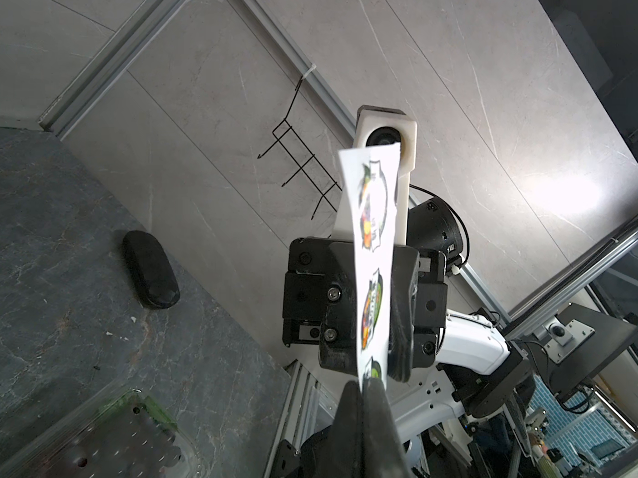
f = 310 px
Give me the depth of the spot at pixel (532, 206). Approx. 659 mm
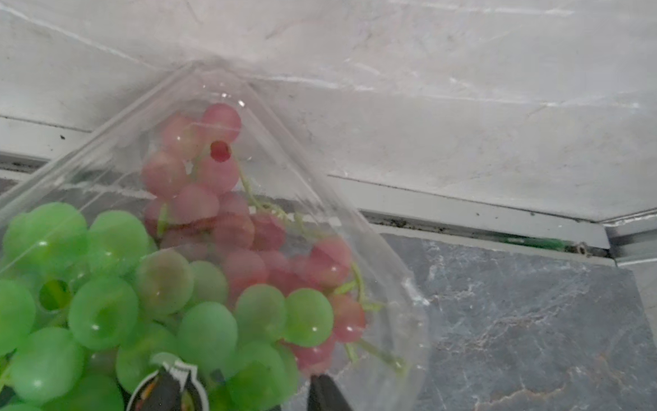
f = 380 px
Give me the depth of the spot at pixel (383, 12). Approx. 139 mm
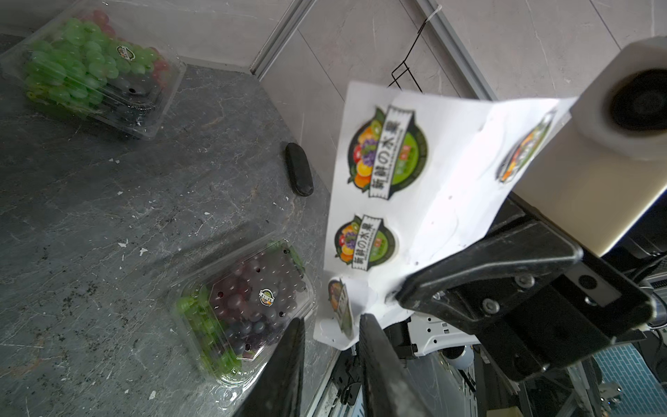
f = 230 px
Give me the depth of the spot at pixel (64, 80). Approx. 292 mm
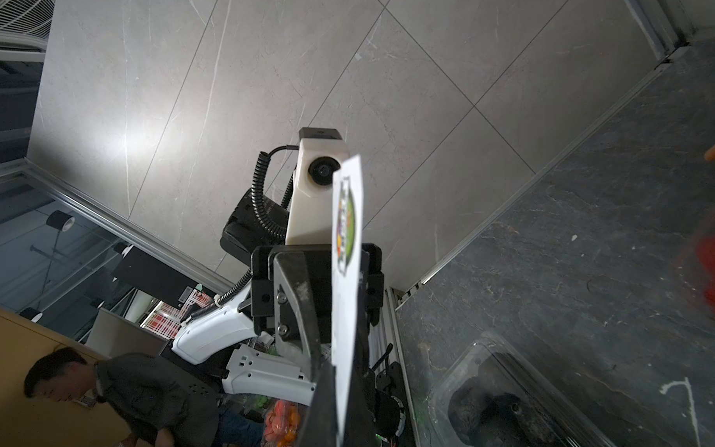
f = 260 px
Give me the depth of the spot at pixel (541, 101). Approx. 558 mm
